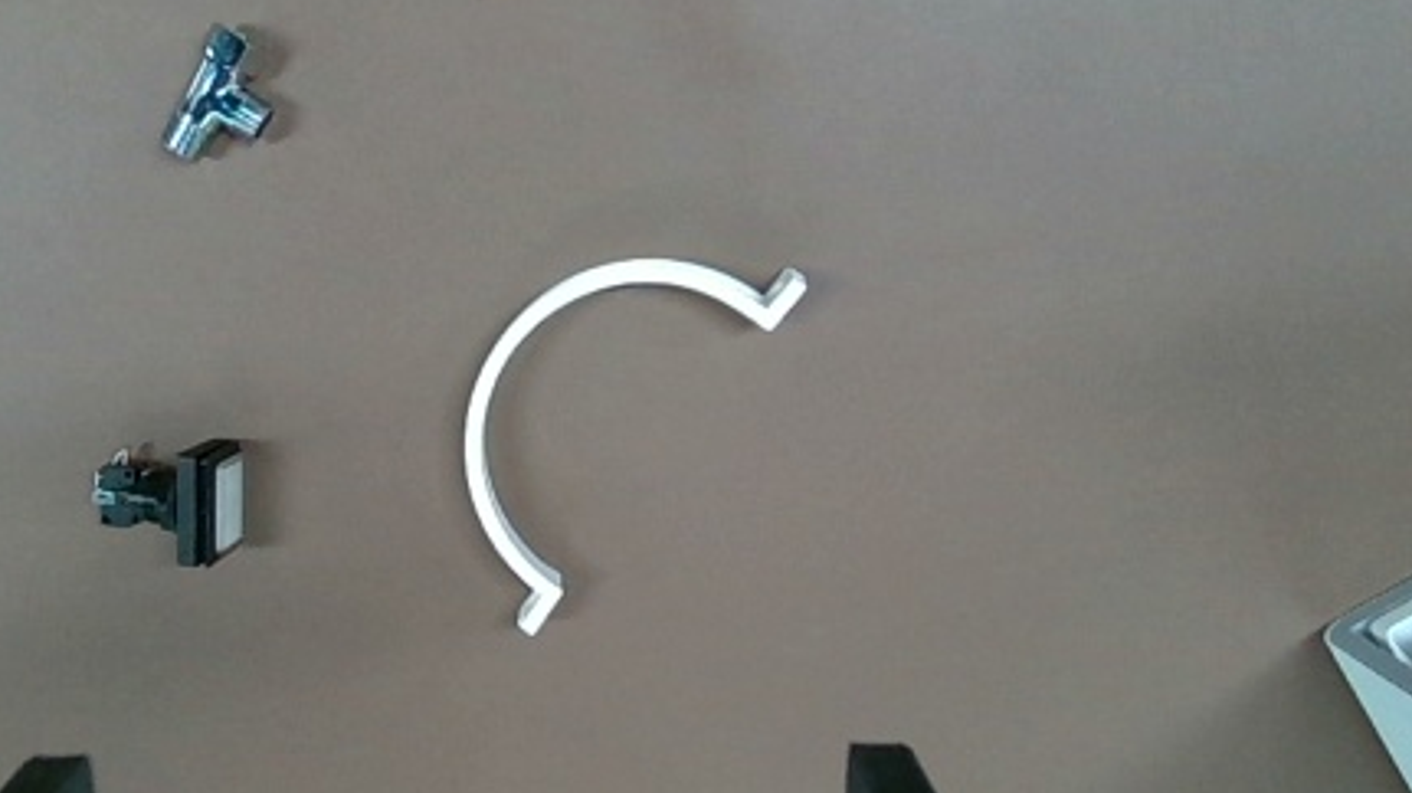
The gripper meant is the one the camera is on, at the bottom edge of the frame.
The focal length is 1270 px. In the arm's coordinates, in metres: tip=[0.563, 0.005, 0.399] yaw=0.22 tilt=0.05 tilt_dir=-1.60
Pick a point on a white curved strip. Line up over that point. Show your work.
White curved strip: pixel (768, 306)
Where the gripper would land: (546, 314)
Error right in the image ≈ 0.095 m
Error up in the image ≈ 0.002 m
Image right, in the arm's axes = (cos(yaw), sin(yaw)) = (cos(0.22), sin(0.22)) = (0.976, 0.218)
Image up, in the arm's axes = (-sin(yaw), cos(yaw)) = (-0.218, 0.976)
Move = error right * image right + error up * image up = 0.095 * (0.976, 0.218) + 0.002 * (-0.218, 0.976) = (0.092, 0.023) m
Goal = tip + move = (0.563, 0.005) + (0.092, 0.023) = (0.655, 0.028) m
Length of the move = sqrt(0.092^2 + 0.023^2) = 0.095 m
Lined up before moving (within 0.02 m)? 0.095 >= 0.02, so no
